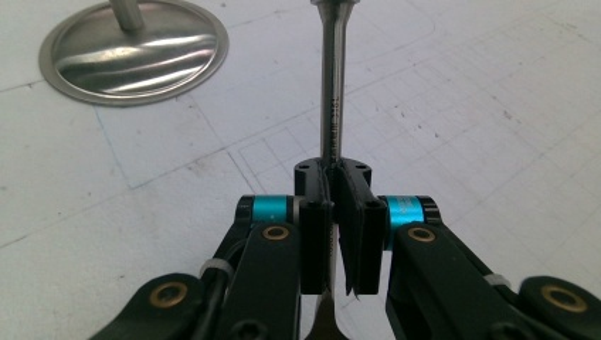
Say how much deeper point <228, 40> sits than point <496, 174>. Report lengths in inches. ~2.4 in
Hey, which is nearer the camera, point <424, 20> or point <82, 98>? point <82, 98>
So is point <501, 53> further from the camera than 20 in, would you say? no
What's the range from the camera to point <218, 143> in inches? ~8.6 in
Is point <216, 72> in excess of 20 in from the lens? no
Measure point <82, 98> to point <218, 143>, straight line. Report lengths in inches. ~4.3 in
